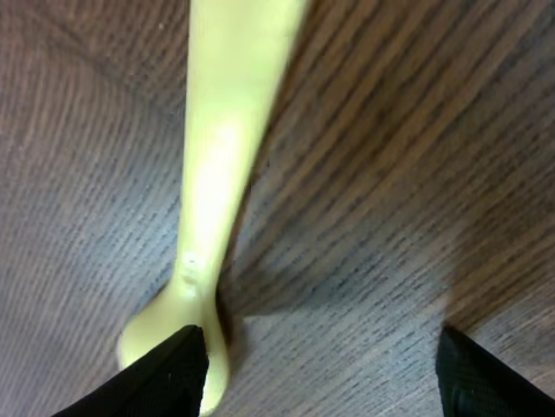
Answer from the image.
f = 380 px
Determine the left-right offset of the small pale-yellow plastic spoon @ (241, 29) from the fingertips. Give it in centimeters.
1.5 cm left
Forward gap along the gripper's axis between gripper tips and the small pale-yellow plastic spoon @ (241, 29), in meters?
0.005 m
